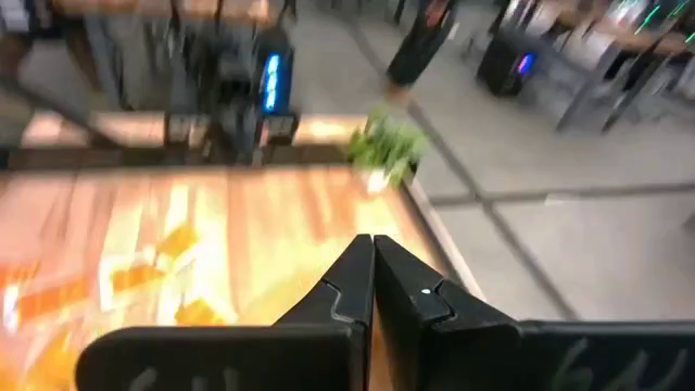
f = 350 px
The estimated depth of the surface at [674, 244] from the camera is 214.7 cm.
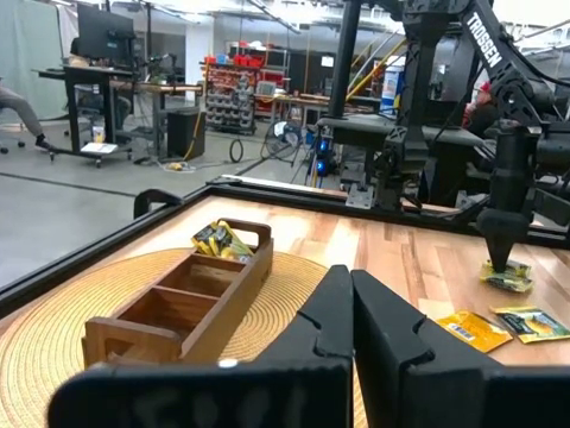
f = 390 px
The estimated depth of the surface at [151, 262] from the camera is 50.2 cm.
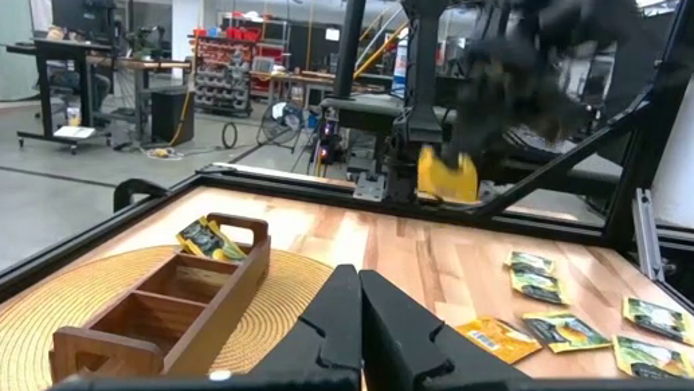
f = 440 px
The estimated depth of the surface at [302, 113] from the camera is 427.9 cm.
